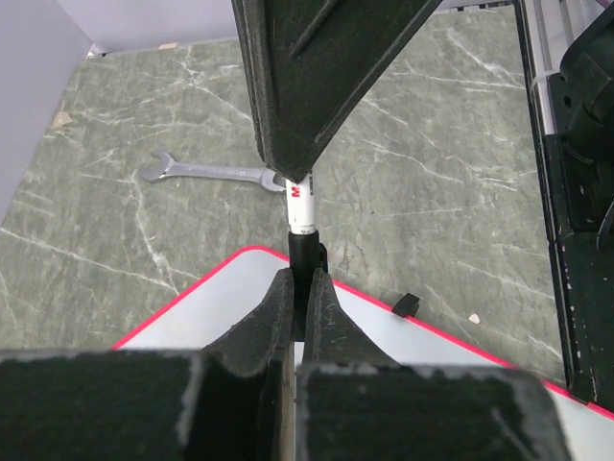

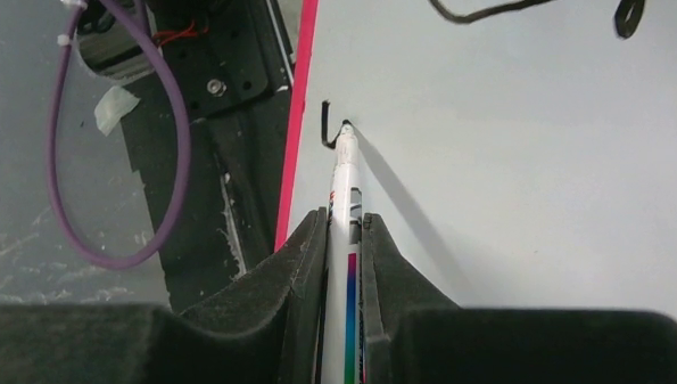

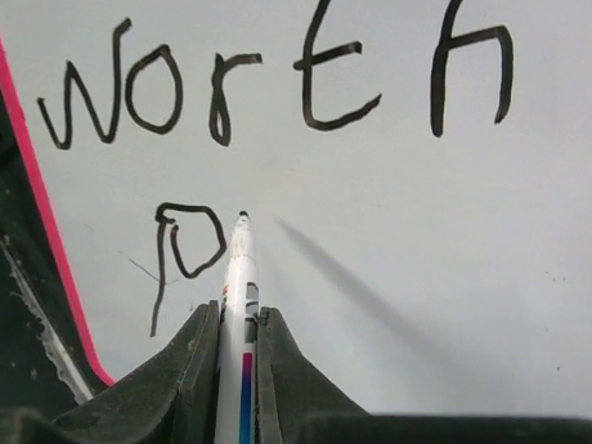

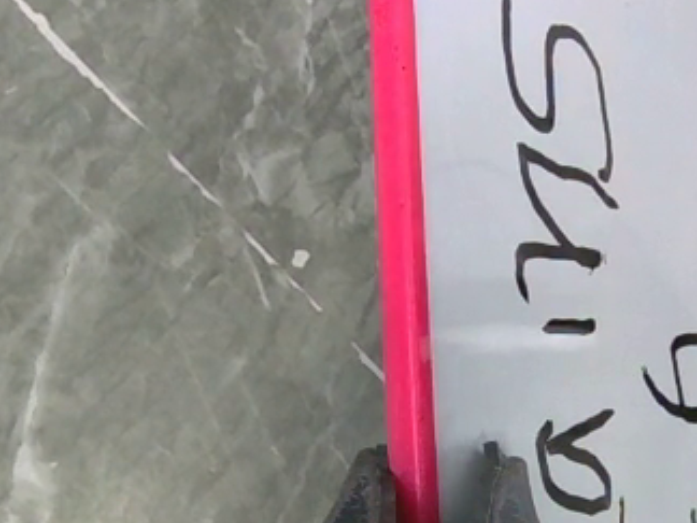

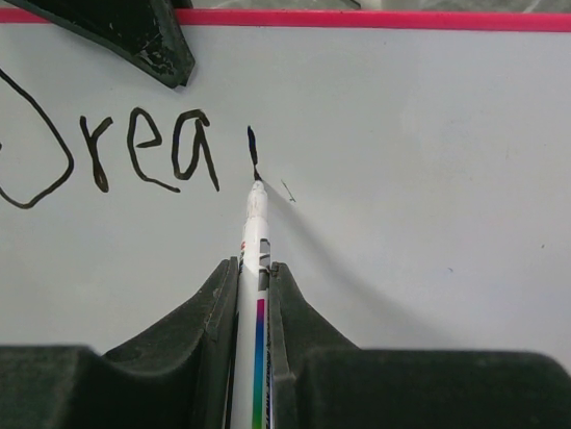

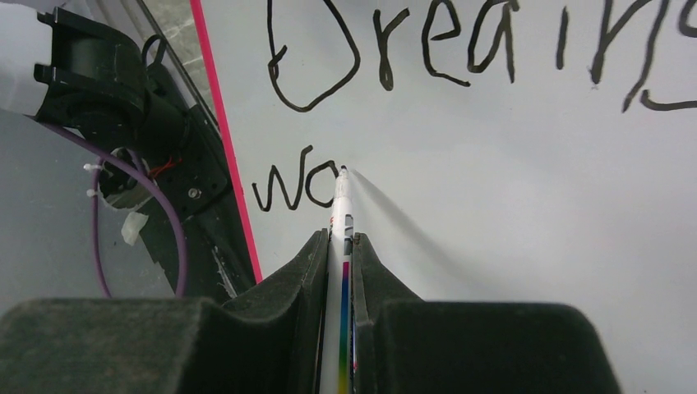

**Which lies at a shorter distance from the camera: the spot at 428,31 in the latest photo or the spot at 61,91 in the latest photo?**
The spot at 428,31 in the latest photo.

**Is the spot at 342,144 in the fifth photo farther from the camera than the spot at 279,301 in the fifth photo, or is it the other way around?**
The spot at 342,144 in the fifth photo.

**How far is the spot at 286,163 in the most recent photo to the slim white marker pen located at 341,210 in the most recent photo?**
Approx. 6.3 centimeters.

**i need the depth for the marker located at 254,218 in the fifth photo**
Approx. 16.4 centimeters.

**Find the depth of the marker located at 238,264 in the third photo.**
Approx. 16.1 centimeters.

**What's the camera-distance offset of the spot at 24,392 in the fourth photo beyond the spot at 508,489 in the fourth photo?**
Approx. 22.1 centimeters.

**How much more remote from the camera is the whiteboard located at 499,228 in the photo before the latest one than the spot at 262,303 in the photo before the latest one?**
Approx. 5.3 centimeters.

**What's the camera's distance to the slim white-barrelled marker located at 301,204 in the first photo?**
Approx. 13.8 centimeters.

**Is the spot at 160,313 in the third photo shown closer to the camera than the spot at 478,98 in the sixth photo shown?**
No.

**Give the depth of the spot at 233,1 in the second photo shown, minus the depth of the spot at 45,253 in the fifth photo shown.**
12.6 centimeters.

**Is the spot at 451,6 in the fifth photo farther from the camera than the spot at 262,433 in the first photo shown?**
Yes.

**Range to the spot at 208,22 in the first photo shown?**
Approx. 69.4 centimeters.

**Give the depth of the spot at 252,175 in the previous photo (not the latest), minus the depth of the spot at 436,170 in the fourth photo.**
4.3 centimeters.

